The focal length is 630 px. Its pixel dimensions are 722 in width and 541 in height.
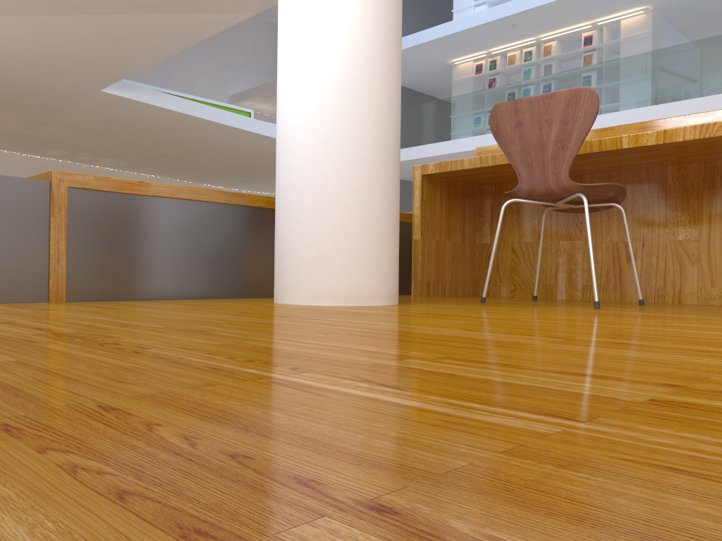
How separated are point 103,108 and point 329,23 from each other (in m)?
8.24

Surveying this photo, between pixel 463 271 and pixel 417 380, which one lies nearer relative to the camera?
pixel 417 380

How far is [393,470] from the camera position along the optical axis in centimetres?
32

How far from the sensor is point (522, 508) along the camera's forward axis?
27 cm

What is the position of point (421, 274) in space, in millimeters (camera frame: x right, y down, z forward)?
(276, 18, 2834)

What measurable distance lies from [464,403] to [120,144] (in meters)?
11.8

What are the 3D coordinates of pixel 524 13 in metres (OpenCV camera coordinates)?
(2.51, -3.96, 9.63)

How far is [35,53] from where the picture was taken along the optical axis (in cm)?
710

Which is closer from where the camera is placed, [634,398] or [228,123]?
[634,398]

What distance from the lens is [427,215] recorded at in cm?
286

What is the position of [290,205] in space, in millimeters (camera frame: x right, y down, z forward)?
(-225, -209, 2006)

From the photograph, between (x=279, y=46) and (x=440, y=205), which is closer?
(x=279, y=46)

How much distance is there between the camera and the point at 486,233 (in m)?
3.11

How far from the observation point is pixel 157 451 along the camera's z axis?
0.35 m

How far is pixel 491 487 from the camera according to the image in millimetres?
296

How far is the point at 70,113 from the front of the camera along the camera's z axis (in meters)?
9.40

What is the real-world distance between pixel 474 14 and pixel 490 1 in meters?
1.59

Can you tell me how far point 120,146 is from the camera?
1129cm

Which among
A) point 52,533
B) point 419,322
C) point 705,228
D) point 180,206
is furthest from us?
point 705,228

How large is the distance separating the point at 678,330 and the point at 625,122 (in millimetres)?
8069

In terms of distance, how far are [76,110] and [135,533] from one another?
10.3m

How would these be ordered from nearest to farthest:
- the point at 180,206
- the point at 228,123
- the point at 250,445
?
the point at 250,445 → the point at 180,206 → the point at 228,123

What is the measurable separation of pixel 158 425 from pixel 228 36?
1614cm
